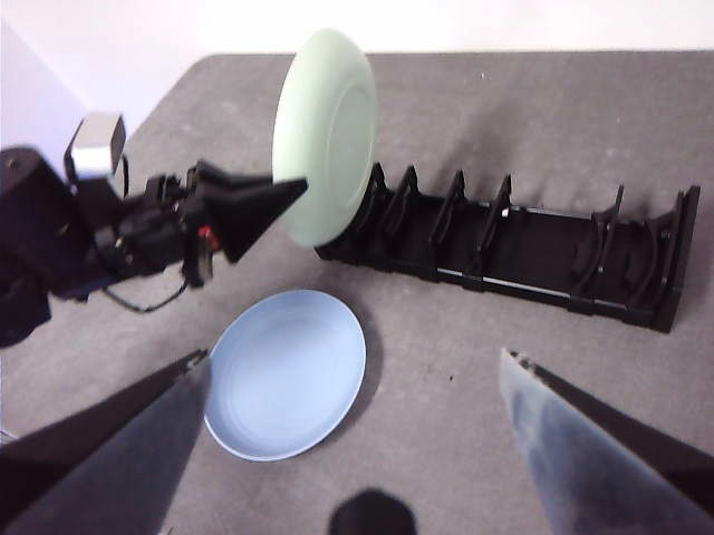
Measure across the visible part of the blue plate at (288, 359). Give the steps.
Physical size ≈ 19.7 cm
Opposite edges: (278, 459), (294, 291)
Size in pixels = √((294 - 278)² + (459 - 291)²) = 169 px
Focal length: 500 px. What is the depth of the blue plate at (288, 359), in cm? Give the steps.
Distance = focal length × physical size / size in pixels = 500 × 19.7 / 169 = 58.3 cm
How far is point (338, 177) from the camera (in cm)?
46.9
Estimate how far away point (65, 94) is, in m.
1.412
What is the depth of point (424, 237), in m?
0.614
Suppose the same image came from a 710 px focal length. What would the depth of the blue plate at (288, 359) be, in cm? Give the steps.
Distance = focal length × physical size / size in pixels = 710 × 19.7 / 169 = 82.8 cm
